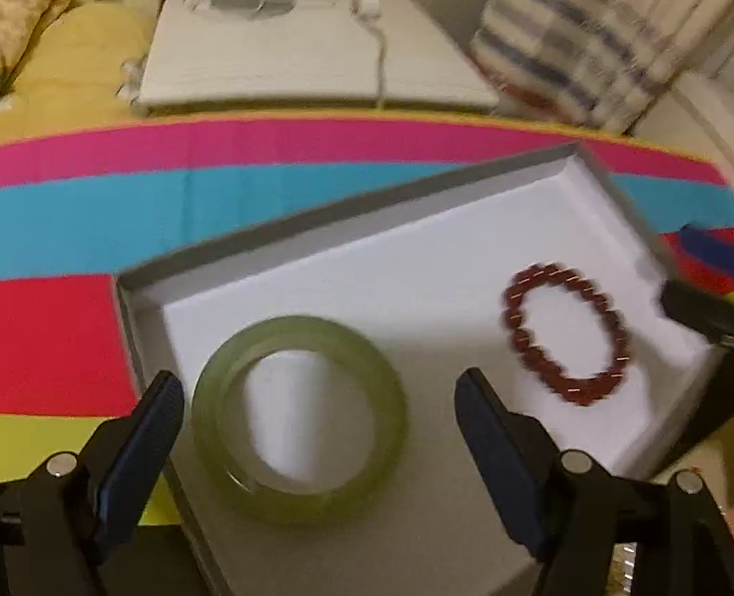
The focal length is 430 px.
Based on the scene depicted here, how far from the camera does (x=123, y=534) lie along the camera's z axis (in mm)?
67

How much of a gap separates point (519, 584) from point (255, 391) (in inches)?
5.48

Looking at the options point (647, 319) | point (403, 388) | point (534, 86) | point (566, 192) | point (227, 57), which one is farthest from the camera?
point (534, 86)

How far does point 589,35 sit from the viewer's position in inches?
22.06

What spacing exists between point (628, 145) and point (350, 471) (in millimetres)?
392

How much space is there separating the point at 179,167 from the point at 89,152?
0.060 m

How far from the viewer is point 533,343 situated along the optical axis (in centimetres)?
20.3

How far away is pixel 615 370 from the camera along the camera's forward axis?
0.202 m

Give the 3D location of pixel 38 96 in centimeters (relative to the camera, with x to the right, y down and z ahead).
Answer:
(-45.1, -27.6, 42.2)

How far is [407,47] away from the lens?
62.2cm

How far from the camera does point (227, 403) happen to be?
0.158m

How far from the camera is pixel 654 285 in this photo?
24.2 cm

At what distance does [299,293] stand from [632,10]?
2.228 ft

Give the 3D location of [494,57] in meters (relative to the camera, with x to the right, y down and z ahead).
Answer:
(0.232, -0.408, 0.641)

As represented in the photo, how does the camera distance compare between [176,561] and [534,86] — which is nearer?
[176,561]

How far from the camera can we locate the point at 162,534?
128mm

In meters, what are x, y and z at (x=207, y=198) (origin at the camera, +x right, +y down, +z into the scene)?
(-0.080, -0.050, 0.204)

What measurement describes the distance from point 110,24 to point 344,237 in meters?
0.647

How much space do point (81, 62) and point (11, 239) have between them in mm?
484

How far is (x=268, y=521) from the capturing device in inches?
5.49

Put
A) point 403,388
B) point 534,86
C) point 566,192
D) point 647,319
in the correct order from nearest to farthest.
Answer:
point 403,388 → point 647,319 → point 566,192 → point 534,86

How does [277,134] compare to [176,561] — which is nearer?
[176,561]

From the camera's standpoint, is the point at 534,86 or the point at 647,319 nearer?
the point at 647,319
